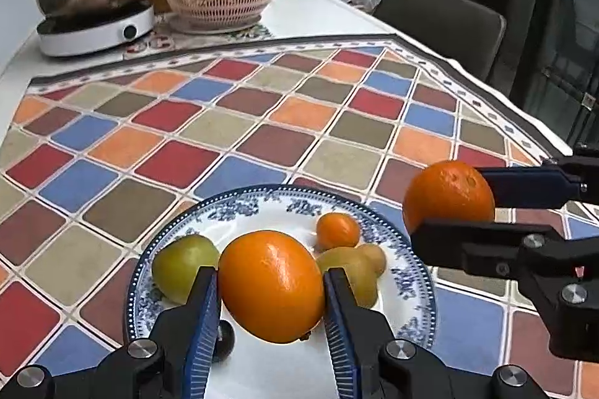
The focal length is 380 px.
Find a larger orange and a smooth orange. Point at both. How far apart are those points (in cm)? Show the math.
Larger orange: pixel (269, 282), depth ≈ 10.3 cm
Smooth orange: pixel (448, 189), depth ≈ 12.9 cm
Gap in the image plane ≈ 7.0 cm
Depth gap = 12.9 - 10.3 = 2.6 cm
Straight-line distance = sqrt(gap in the image plane^2 + depth gap^2) = sqrt(7.0^2 + 2.6^2) = 7.5 cm
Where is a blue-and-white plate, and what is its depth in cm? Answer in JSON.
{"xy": [269, 396], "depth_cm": 20.2}
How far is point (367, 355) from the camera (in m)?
0.077
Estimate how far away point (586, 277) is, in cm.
7.6
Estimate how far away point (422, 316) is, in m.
0.237
